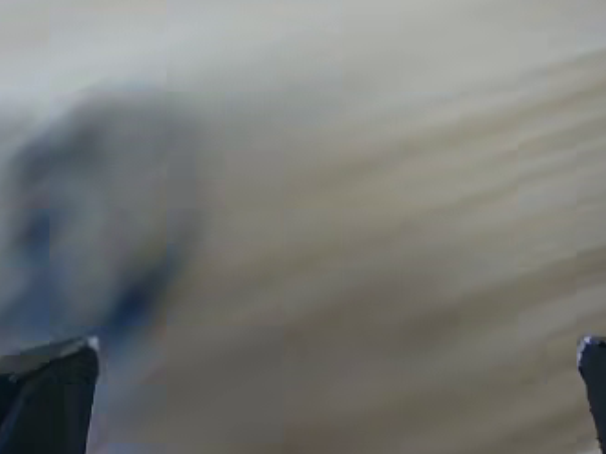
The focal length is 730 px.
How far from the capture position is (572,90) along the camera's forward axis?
284 mm

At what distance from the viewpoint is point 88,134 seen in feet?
0.77

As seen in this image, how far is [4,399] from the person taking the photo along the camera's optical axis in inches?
2.90

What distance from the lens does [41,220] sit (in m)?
0.22

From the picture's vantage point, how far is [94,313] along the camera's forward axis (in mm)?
205

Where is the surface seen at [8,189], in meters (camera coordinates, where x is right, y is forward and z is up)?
(-0.090, 0.219, 0.011)

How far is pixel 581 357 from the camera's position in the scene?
4.20 inches

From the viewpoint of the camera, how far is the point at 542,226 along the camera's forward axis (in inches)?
9.85

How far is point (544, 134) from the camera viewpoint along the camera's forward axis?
0.27m

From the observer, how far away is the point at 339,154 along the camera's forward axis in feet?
0.82
